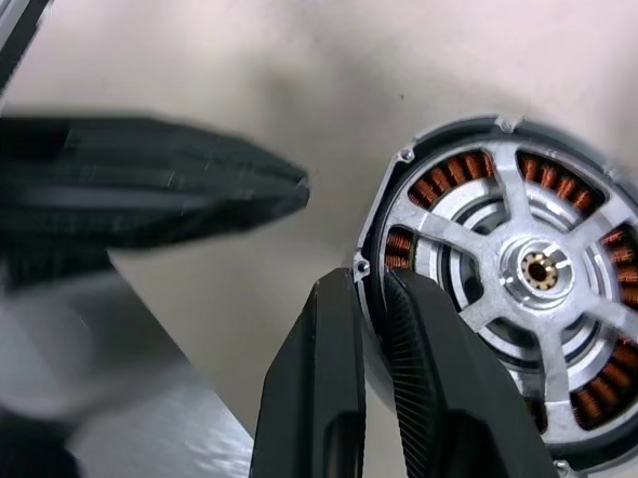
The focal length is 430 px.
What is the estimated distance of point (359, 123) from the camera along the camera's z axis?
0.16 m

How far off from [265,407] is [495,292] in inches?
2.38

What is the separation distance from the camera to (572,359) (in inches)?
3.80

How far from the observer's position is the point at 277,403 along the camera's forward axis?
6.1 centimetres

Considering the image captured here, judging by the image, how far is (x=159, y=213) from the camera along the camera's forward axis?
0.09 m

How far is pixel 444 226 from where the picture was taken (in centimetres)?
10.1

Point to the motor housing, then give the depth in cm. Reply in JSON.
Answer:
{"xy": [523, 281], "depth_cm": 9.5}

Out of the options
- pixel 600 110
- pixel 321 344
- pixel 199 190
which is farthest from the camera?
pixel 600 110

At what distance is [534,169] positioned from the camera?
108 mm

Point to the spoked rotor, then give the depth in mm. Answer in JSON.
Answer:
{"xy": [539, 266], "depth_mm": 97}

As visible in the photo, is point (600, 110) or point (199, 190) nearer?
point (199, 190)

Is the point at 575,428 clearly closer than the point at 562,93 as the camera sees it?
Yes

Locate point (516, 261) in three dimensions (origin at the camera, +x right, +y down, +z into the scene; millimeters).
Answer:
(45, 5, 97)

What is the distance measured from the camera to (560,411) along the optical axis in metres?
0.09

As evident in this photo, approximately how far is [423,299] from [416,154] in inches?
1.95

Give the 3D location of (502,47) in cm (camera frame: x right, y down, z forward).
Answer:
(6.9, -7.3, 15.9)

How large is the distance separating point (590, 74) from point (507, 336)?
110mm

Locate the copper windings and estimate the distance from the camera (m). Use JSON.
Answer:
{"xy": [453, 181], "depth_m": 0.110}

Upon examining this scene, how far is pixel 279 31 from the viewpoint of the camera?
18.1 cm

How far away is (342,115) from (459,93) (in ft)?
0.15
